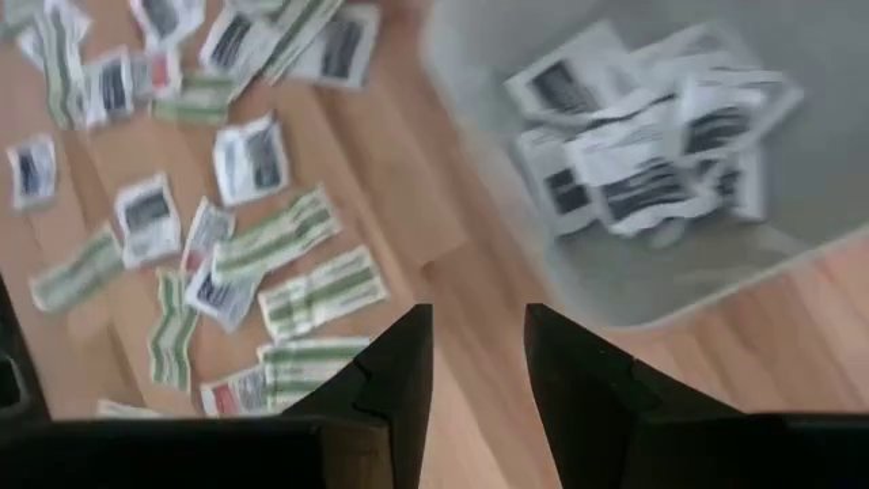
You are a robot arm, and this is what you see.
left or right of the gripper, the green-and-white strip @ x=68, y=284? Pretty sure it's left.
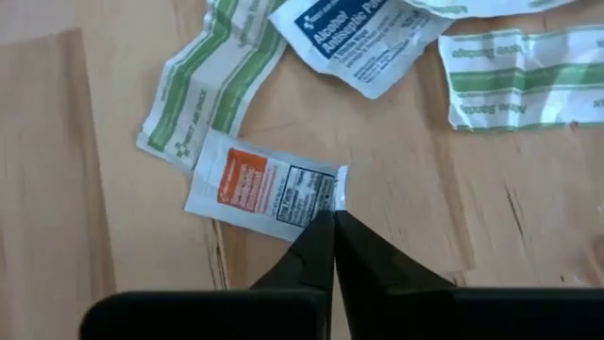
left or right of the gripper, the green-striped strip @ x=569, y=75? Pretty sure it's right.
